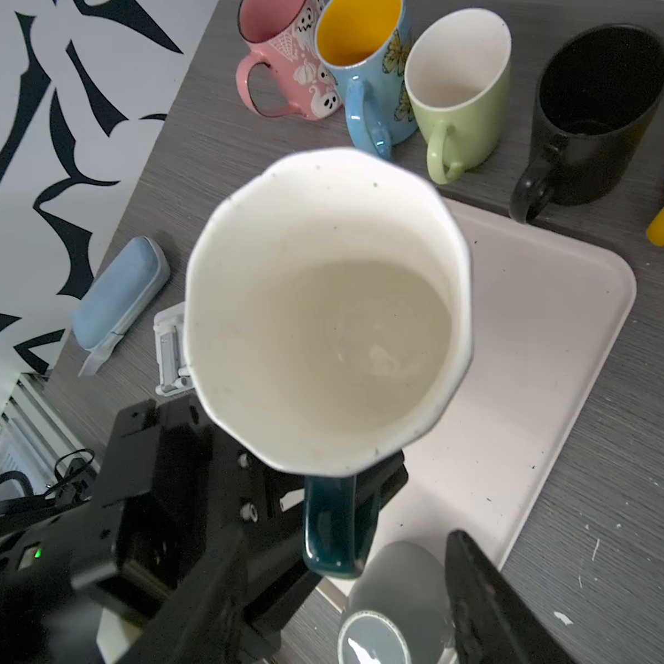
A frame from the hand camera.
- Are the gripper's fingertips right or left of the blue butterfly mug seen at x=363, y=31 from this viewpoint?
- left
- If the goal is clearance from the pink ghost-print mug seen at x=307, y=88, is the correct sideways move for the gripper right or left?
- right
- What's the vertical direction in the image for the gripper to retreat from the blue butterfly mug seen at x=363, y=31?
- down
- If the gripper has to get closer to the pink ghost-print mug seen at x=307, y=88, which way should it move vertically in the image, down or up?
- up
